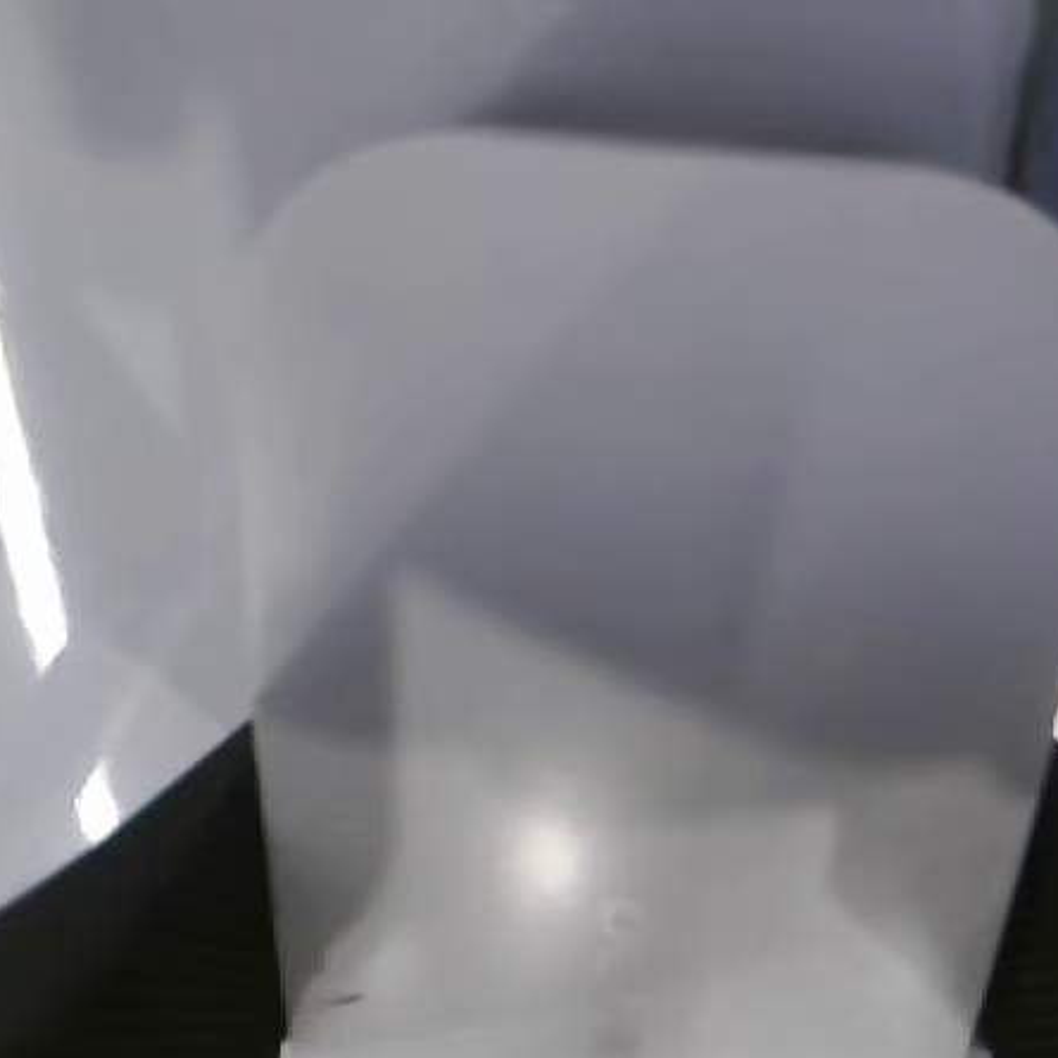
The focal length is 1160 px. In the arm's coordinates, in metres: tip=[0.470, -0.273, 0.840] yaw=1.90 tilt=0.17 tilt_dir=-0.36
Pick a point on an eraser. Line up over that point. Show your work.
Eraser: at (683, 593)
Spot straight below the gripper: (629, 772)
Error right in the picture ≈ 0.006 m
Error up in the picture ≈ 0.036 m
Picture right, in the arm's axes = (cos(yaw), sin(yaw)) = (cos(1.90), sin(1.90)) = (-0.323, 0.946)
Picture up, in the arm's axes = (-sin(yaw), cos(yaw)) = (-0.946, -0.323)
Move = error right × picture right + error up × picture up = 0.006 × (-0.323, 0.946) + 0.036 × (-0.946, -0.323) = (-0.036, -0.006) m
Target = tip + move = (0.470, -0.273) + (-0.036, -0.006) = (0.434, -0.279) m
Length of the move = √((-0.036)² + (-0.006)²) = 0.036 m
Already lined up (within 0.02 m)? 0.036 ≥ 0.02, so no
